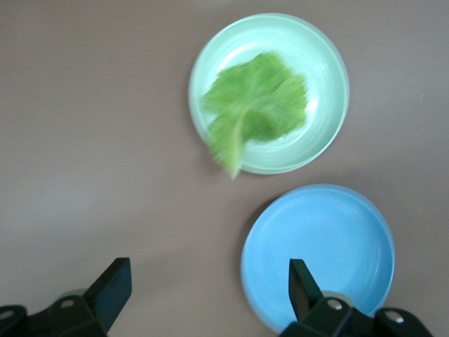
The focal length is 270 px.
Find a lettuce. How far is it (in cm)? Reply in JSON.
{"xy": [256, 108], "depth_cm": 34.1}
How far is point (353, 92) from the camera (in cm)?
37.0
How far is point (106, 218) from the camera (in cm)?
35.4
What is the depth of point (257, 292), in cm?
34.7
